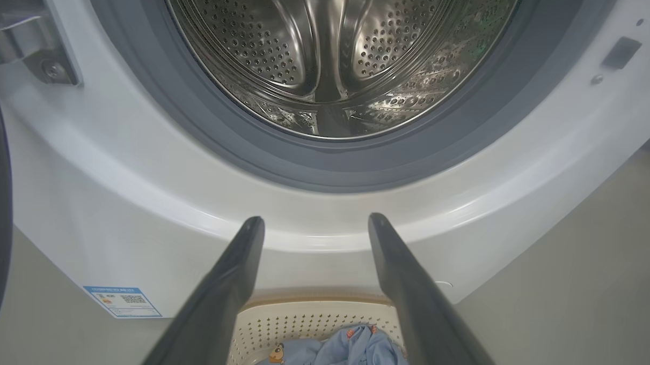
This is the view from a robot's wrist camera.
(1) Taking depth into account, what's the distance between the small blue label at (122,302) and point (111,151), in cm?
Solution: 26.0 cm.
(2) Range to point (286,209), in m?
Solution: 0.270 m.
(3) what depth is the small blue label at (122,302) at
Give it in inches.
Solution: 13.5 in.
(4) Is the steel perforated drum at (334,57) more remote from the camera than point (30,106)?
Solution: Yes.
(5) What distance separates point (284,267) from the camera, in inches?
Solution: 12.3 in.
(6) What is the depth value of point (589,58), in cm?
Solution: 18.2 cm.
